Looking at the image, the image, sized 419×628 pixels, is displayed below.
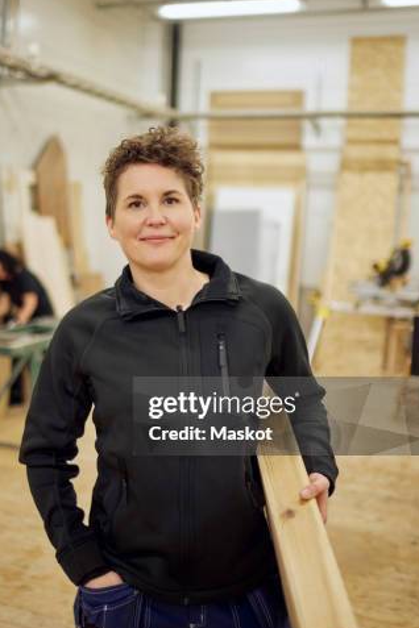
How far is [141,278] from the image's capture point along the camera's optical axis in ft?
4.34

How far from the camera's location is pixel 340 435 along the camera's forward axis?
140 centimetres

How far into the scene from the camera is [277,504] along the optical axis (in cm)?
121

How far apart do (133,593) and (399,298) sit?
5133 millimetres

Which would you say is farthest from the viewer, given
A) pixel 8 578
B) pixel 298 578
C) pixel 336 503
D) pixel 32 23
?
pixel 32 23

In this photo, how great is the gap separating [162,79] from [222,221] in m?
2.00

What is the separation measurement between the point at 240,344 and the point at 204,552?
1.23ft

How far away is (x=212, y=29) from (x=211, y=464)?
7760mm

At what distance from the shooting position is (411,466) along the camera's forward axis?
435 cm

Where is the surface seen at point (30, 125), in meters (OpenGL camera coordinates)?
(-1.61, 1.70, -6.22)

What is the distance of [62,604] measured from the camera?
2.68m

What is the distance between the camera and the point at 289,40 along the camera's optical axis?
780 centimetres

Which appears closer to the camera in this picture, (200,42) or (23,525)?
(23,525)

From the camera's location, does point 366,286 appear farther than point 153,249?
Yes

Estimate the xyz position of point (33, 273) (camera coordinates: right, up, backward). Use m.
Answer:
(-1.48, 0.34, -5.84)

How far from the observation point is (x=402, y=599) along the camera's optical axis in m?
2.81

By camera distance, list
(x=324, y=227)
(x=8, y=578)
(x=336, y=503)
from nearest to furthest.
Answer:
(x=8, y=578), (x=336, y=503), (x=324, y=227)

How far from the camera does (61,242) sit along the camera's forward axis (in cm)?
656

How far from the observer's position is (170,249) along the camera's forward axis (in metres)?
1.27

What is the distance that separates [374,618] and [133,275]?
1.94 m

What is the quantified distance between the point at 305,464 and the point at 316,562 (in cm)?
20

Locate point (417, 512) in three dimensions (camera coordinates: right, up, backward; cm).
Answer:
(106, -102, -367)

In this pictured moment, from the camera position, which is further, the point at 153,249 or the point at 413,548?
the point at 413,548
